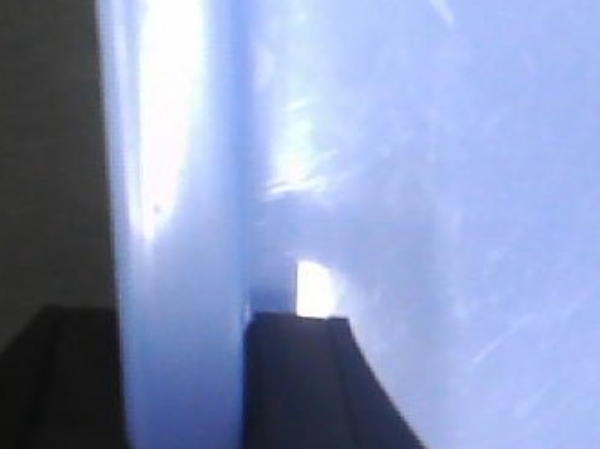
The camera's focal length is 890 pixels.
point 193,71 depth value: 3.6 in.
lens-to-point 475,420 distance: 7.2 in.
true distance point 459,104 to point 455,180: 0.6 in.
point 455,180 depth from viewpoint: 6.7 in.
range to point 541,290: 7.0 in.
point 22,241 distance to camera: 11.3 in.
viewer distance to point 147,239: 3.7 in.
